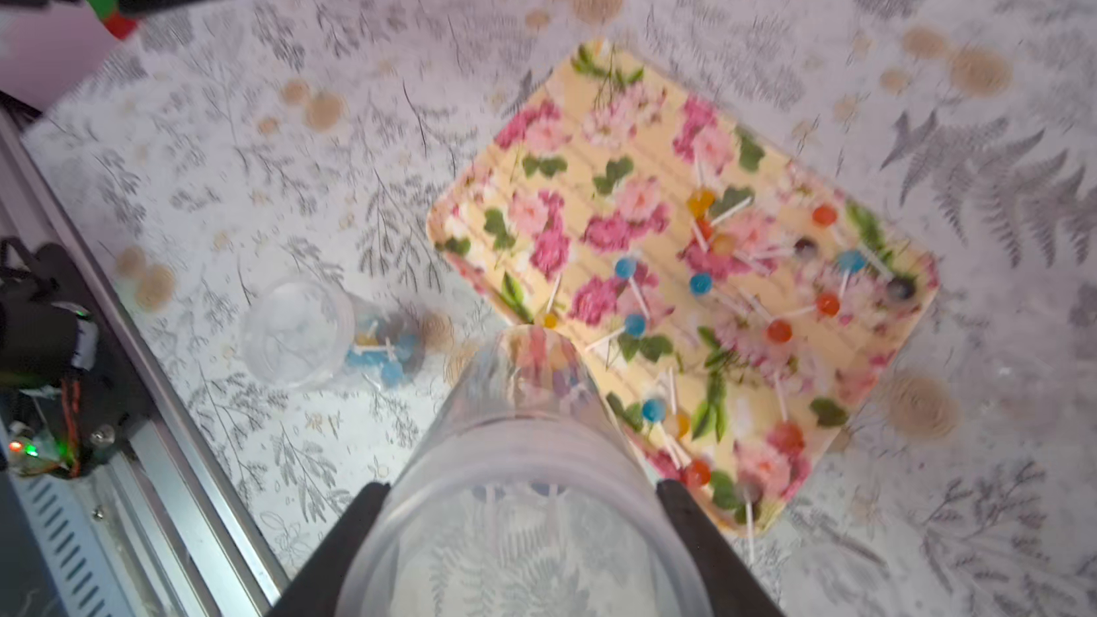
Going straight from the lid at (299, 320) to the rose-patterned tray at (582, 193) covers 8.5 inches.
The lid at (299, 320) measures 2.3 inches across.
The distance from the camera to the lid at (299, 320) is 9.0 inches.
